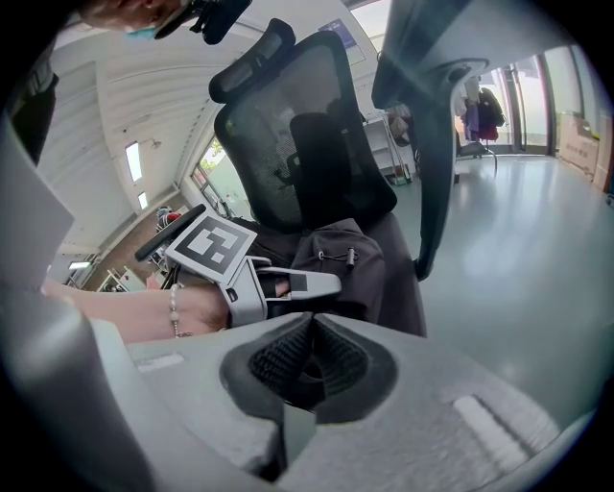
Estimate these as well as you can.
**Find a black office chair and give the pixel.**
297,144

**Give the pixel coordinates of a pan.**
not in the image

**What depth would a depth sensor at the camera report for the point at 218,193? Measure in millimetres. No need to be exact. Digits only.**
3684

